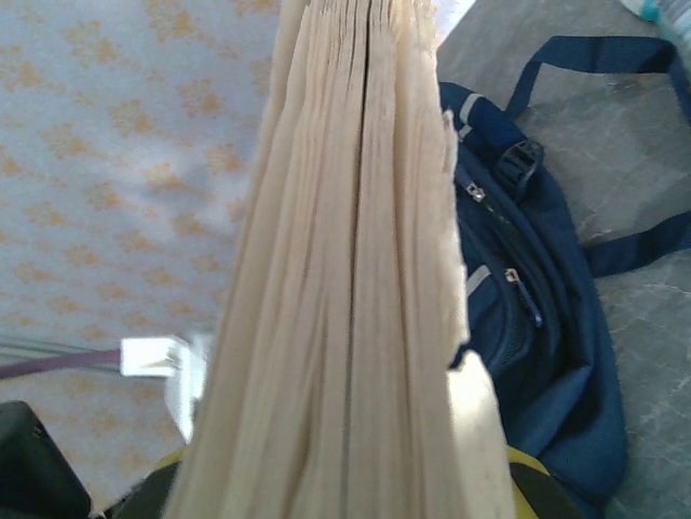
Query: Going by depth from the camera, is the spot at pixel (x=527, y=194) the nearer one relative to the spot at pixel (x=608, y=415)? Answer yes or no.
Result: No
Query: How far back from the lens is the spot at pixel (x=647, y=292)?
Result: It's 25.8 cm away.
Query: Is the spot at pixel (x=129, y=449) located more distant from the camera compared to the spot at pixel (x=598, y=142)? Answer yes or no.
Result: Yes
Query: What's farther from the viewpoint: the spot at pixel (x=100, y=480) or the spot at pixel (x=558, y=345)?
Result: The spot at pixel (x=100, y=480), it's more distant.
Query: how far is it the spot at pixel (x=647, y=292) to the spot at pixel (x=598, y=142)
Result: I'd say 12.1 cm.
